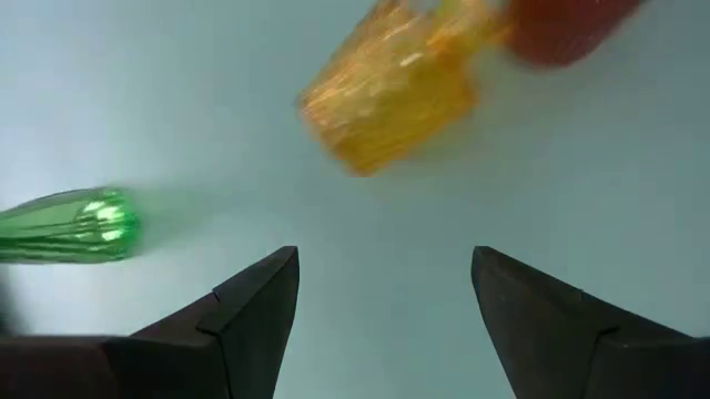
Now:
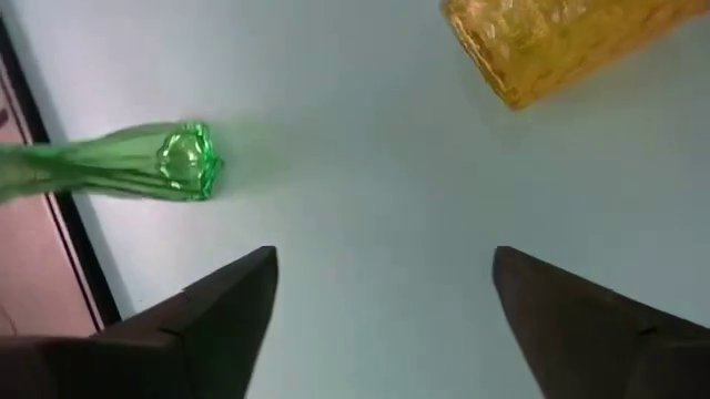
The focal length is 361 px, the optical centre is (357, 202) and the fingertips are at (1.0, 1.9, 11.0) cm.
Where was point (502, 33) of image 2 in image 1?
[337, 124]
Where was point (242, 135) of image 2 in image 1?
[156, 199]
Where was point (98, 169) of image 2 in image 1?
[6, 239]
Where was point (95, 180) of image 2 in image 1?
[2, 250]
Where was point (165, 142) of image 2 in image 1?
[82, 209]
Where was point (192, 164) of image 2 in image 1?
[111, 227]
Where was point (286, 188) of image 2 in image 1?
[200, 244]
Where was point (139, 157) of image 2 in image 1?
[52, 225]
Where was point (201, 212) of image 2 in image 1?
[120, 271]
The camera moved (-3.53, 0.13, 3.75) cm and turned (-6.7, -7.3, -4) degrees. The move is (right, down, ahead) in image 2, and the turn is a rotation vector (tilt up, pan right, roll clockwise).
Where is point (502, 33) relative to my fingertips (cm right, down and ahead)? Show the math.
In image 1: (337, 124)
Lens distortion: small
Without the rotation = (337, 124) rotated by (6.7, 7.3, 4) degrees = (390, 79)
Parallax in x = 390 − 502 = -112 px
Pixels from centre = 390 − 357 = 33 px
Depth = (focal length × move right − pixels from centre × move ahead) / parallax = (361 × (-3.53) − 33 × 3.75) / (-112) = (-1274.33 − 123.75) / (-112) = -1398.08 / (-112) = 12.5 cm
Right of the camera ≈ 5.1 cm
Down from the camera ≈ -5.9 cm
Offset = (right, down, depth) − fingertips = (5.1, -5.9, 12.5) − (1.0, 1.9, 11.0) = (4.1, -7.8, 1.5) cm
Between the fingers? no
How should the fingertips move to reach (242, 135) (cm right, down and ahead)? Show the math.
In image 1: (156, 199)
Lens distortion: small
Without the rotation = (156, 199) rotated by (6.7, 7.3, 4) degrees = (213, 146)
Parallax in x = 213 − 242 = -29 px
Pixels from centre = 213 − 357 = -144 px
Depth = (focal length × move right − pixels from centre × move ahead) / parallax = (361 × (-3.53) − (-144) × 3.75) / (-29) = (-1274.33 − (-540)) / (-29) = -734.33 / (-29) = 25.3 cm
Right of the camera = (x − centre x) × depth / focal length = (242 − 357) × 25.3 / 361 = -8.1 cm
Down from the camera = (y − centre y) × depth / focal length = (135 − 202) × 25.3 / 361 = -4.7 cm
Offset = (right, down, depth) − fingertips = (-8.1, -4.7, 25.3) − (1.0, 1.9, 11.0) = (-9.1, -6.6, 14.3) cm
Between the fingers? no
